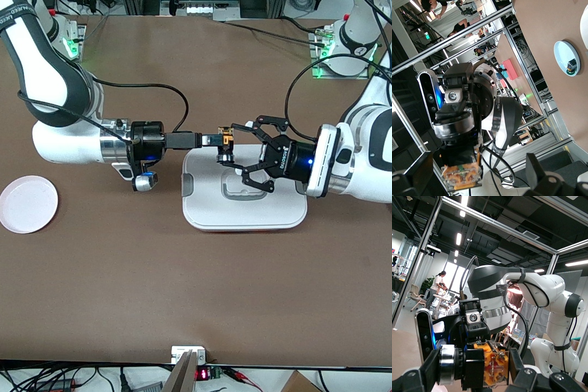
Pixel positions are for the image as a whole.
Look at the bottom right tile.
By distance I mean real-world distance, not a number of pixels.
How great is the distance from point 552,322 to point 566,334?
0.266 feet

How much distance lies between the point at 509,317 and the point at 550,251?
137.8cm

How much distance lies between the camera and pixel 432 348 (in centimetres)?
20.3

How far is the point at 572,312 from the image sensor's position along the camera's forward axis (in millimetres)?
617

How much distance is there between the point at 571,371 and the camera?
29.79 inches

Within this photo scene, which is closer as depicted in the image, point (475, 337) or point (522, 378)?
point (522, 378)

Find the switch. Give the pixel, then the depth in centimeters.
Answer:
(488, 365), 13.9 centimeters

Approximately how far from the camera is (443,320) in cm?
26.3

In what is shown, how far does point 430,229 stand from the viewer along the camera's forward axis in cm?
130.6

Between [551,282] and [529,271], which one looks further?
[551,282]

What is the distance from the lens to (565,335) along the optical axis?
2.469 ft

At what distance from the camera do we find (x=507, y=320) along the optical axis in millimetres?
402

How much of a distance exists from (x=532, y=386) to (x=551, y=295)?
1.753 ft

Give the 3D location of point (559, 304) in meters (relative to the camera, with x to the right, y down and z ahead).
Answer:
(0.273, 0.041, 0.632)

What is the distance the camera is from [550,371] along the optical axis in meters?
0.849

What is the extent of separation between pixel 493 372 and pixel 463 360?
0.028 meters

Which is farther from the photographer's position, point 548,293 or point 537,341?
point 537,341

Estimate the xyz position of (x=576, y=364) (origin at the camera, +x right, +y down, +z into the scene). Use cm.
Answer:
(41.6, 34.2, 76.6)
